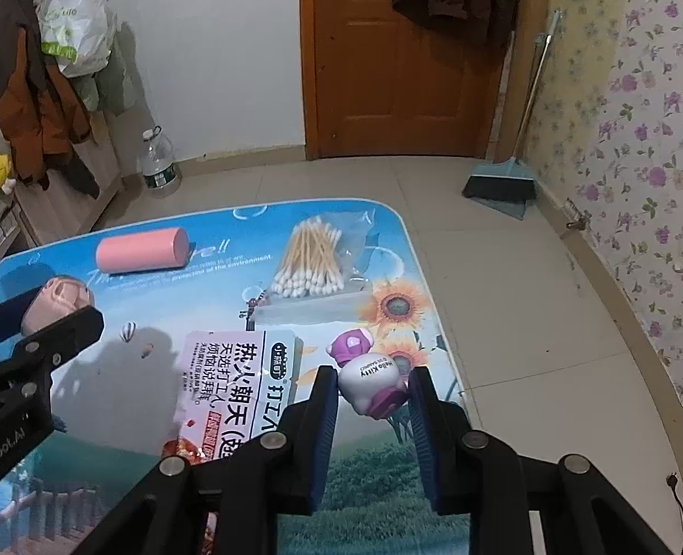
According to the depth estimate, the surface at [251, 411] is 17.0 cm from the camera.
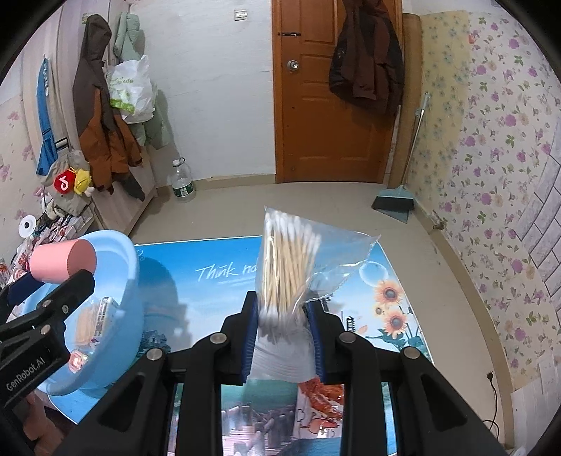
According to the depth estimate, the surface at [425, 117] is 101.6 cm from the camera.
